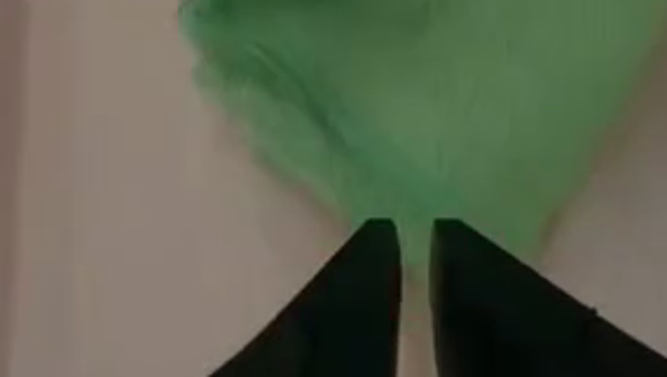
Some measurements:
lens-to-point at (621, 5) distance (inches): 7.6
lens-to-point at (209, 204) distance (inches): 8.7
lens-to-point at (300, 10) distance (inches): 7.2
lens-to-point at (92, 317) distance (inches): 8.5
lens-to-point at (558, 179) distance (inches): 7.6
lens-to-point at (373, 307) distance (inches): 3.1
the point at (583, 64) camera range (inches): 7.5
